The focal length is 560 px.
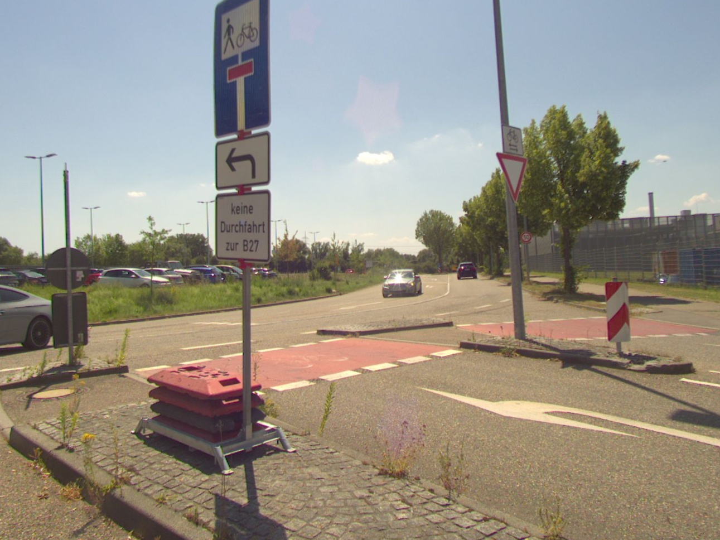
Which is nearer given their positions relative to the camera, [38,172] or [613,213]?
[613,213]

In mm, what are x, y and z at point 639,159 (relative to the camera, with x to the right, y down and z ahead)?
(10324, -3991, 21249)

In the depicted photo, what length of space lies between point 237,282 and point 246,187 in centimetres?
3275

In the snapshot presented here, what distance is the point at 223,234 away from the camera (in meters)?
3.64

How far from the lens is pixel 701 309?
15.8m

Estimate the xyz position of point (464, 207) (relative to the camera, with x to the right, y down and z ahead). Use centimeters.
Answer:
(1000, -585, 5410)

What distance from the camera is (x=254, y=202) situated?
3.32m

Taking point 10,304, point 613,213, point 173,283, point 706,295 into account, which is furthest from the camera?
point 173,283

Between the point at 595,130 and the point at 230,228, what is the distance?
21.7 m

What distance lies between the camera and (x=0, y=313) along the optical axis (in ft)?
34.5

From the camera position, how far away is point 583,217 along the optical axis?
22089 mm

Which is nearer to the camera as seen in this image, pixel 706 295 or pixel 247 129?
pixel 247 129

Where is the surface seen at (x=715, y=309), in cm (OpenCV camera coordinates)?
(938, 101, 1549)

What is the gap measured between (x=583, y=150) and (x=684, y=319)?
10.1m

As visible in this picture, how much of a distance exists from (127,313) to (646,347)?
61.9 feet

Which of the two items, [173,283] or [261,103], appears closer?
[261,103]

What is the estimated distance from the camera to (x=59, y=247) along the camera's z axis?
7627 millimetres

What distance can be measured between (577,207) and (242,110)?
19767 mm

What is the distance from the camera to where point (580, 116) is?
2366 cm

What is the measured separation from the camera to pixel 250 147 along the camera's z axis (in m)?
3.35

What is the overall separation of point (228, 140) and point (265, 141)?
0.41m

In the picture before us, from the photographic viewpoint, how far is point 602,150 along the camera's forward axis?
69.6ft

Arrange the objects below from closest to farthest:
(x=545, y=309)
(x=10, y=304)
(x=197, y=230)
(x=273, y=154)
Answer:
1. (x=273, y=154)
2. (x=197, y=230)
3. (x=10, y=304)
4. (x=545, y=309)
